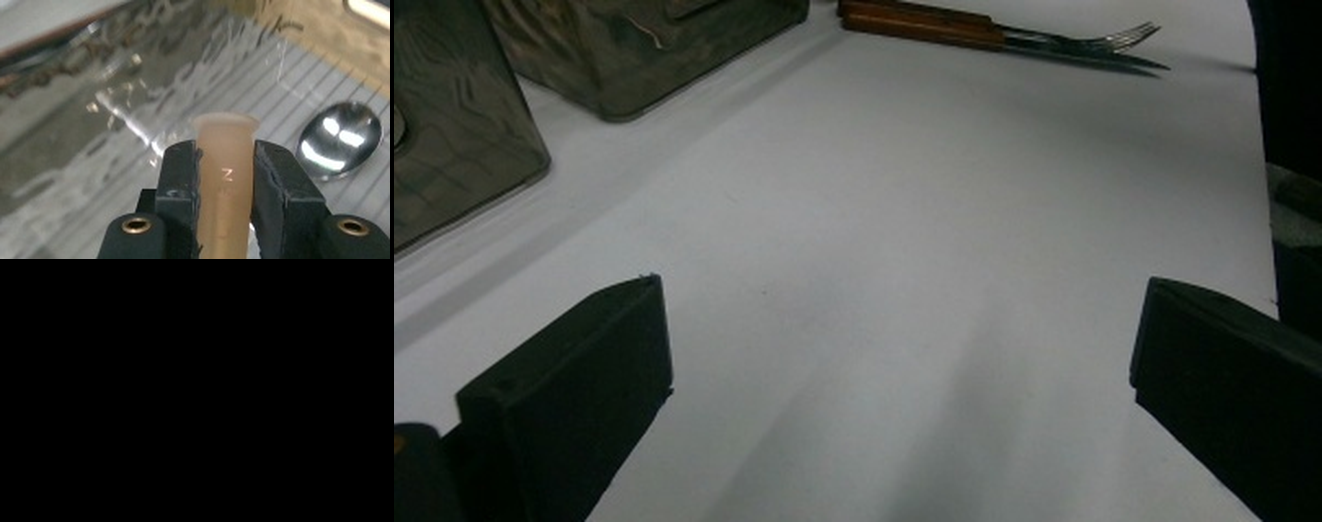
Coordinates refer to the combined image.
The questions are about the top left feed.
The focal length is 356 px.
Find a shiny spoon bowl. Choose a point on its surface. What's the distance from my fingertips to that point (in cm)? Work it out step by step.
Where the fingertips would meet: at (217, 164), depth ≈ 11.2 cm
Shiny spoon bowl: at (340, 142), depth ≈ 18.2 cm
Forward = object depth - fingertip depth = 18.2 - 11.2 = 7.0 cm
Right of the fingertips ≈ 6.9 cm
Down from the fingertips ≈ -0.7 cm
Total distance = √(forward² + right² + down²) = √(7.0² + 6.9² + (-0.7)²) = 9.9 cm
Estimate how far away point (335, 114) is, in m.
0.190
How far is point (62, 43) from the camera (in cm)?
25.4
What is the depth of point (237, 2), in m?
0.205
